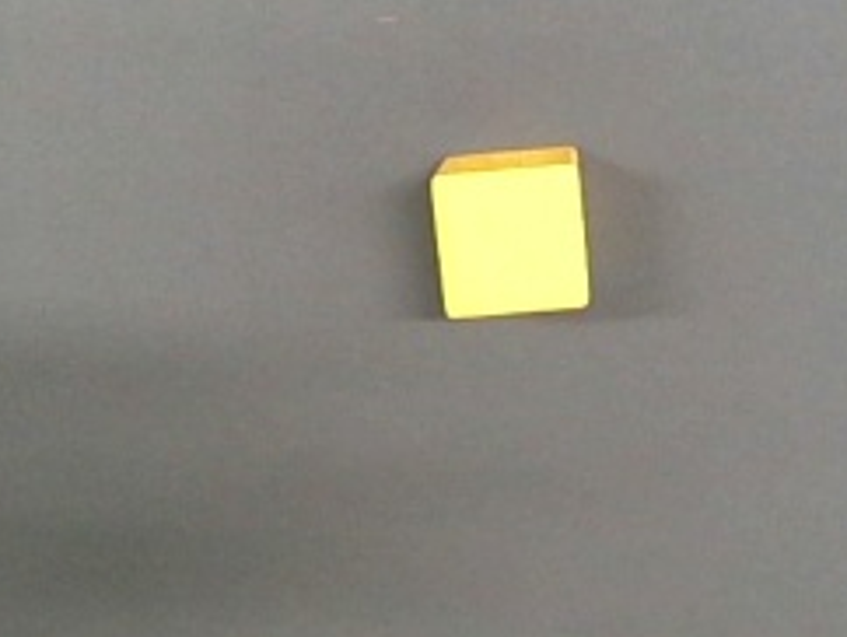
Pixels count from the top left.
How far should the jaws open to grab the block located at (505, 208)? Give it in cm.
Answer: Around 4.9 cm
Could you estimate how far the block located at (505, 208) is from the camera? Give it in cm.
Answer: Around 46.2 cm
